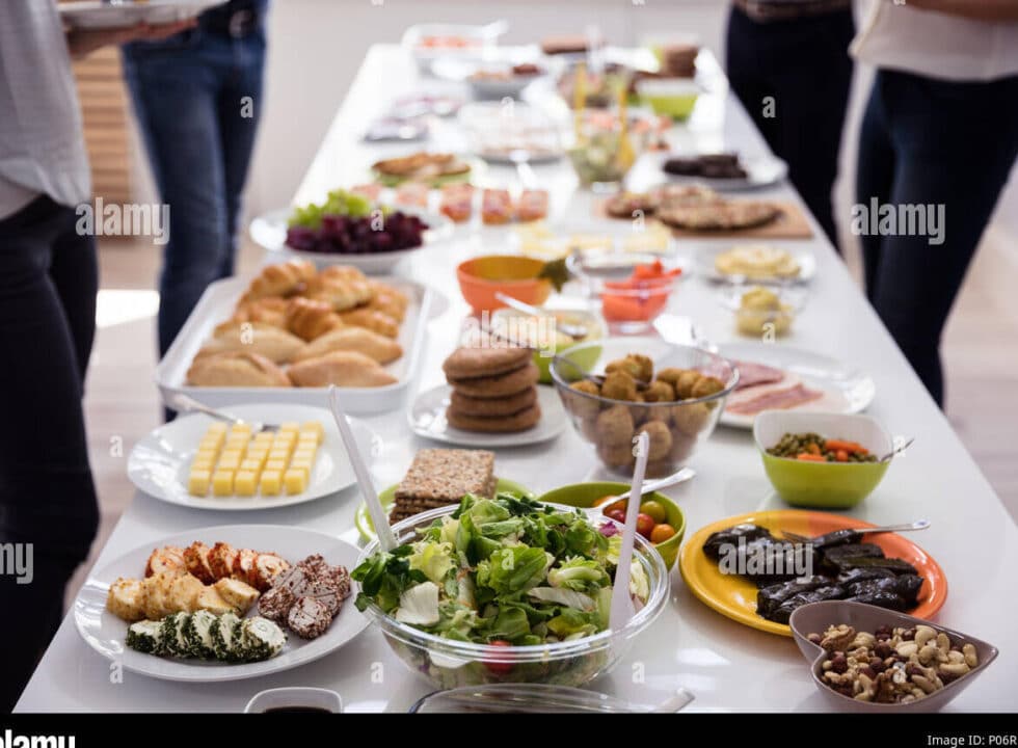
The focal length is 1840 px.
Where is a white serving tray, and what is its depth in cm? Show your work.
Location: (316, 397)
Opposite edges: (160, 362), (422, 353)
Size in pixels = sqrt((422 - 160)^2 + (362 - 353)^2) = 262 px
Physical size: about 34.0 cm
Depth = focal length * physical size / size in pixels = 1840 * 34.0 / 262 = 238.8 cm
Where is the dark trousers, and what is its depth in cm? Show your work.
Location: (195, 150)
Opposite edges: (164, 352), (202, 25)
Size in pixels = sqrt((202 - 164)^2 + (352 - 25)^2) = 329 px
Physical size: about 63.6 cm
Depth = focal length * physical size / size in pixels = 1840 * 63.6 / 329 = 355.7 cm
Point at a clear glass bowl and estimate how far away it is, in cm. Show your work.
Location: (516, 658)
Opposite edges: (385, 636), (653, 620)
Size in pixels = sqrt((653 - 385)^2 + (636 - 620)^2) = 268 px
Physical size: about 23.6 cm
Depth = focal length * physical size / size in pixels = 1840 * 23.6 / 268 = 162.0 cm
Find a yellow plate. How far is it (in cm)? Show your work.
Location: (801, 524)
Opposite edges: (678, 567), (936, 563)
Size in pixels = sqrt((936 - 678)^2 + (567 - 563)^2) = 258 px
Physical size: about 25.8 cm
Depth = focal length * physical size / size in pixels = 1840 * 25.8 / 258 = 184.0 cm
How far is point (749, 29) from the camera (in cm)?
395.8
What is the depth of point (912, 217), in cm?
280.1
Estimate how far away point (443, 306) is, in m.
2.67
